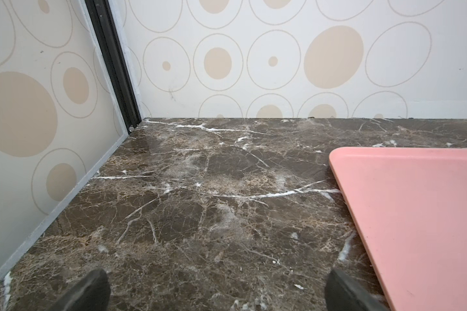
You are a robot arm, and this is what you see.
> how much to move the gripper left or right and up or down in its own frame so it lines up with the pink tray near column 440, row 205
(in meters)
Right 0.252 m / down 0.067 m.
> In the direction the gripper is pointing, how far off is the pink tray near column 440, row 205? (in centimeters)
13.3 cm.
